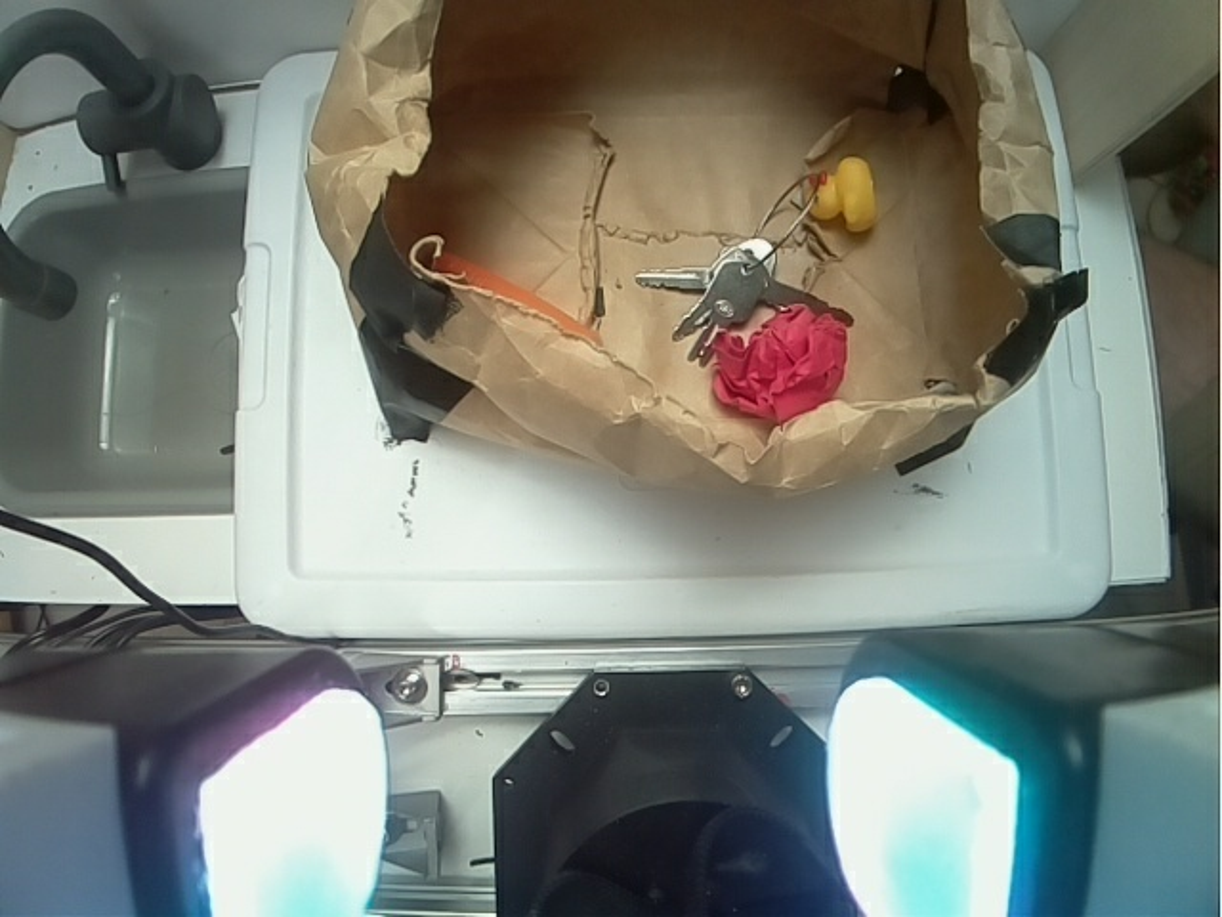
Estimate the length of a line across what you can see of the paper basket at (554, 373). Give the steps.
Actual size ~ 22.4 cm
Opposite edges: (327, 246), (1058, 246)
Size in pixels = 1058 - 327 = 731 px
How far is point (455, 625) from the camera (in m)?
0.281
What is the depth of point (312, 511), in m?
0.289
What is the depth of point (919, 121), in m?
0.278
